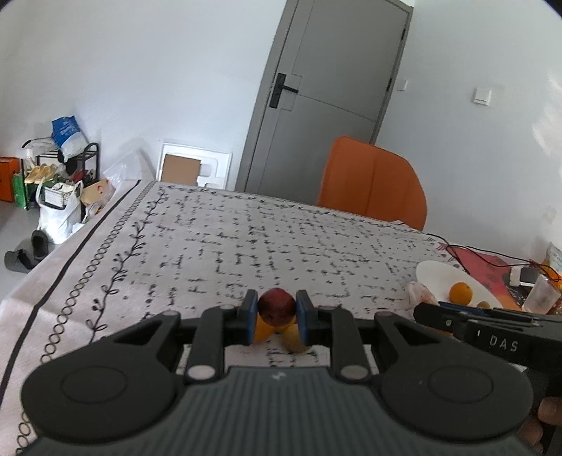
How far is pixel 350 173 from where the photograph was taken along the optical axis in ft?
2.581

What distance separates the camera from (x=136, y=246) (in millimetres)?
282

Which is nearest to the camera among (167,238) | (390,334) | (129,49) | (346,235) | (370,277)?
(390,334)

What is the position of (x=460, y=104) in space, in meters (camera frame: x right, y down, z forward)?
(0.936, -0.669, 0.969)

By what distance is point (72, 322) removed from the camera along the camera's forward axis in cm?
16.2

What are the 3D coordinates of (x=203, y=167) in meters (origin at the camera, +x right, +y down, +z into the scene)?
(-0.492, -0.437, 1.632)

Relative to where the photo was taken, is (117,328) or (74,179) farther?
(74,179)

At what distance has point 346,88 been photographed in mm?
1528

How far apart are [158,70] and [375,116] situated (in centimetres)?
151.2

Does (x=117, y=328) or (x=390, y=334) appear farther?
(x=117, y=328)

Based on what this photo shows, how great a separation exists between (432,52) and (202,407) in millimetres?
1867

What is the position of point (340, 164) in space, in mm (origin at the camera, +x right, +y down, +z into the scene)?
(186, -211, 753)

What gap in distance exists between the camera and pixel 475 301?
1.130 feet

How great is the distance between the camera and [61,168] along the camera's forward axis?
1250 mm

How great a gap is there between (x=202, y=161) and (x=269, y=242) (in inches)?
55.78

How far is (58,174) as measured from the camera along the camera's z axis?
3.884 feet

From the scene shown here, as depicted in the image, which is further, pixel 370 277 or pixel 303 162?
pixel 303 162

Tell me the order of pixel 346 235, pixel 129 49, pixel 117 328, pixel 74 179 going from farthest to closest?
1. pixel 74 179
2. pixel 129 49
3. pixel 346 235
4. pixel 117 328

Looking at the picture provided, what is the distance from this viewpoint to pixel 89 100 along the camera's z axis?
1242 mm

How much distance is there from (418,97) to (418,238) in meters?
1.252

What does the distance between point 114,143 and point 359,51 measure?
1.777m

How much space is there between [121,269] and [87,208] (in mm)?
1501

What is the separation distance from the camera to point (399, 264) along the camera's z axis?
41.9 centimetres
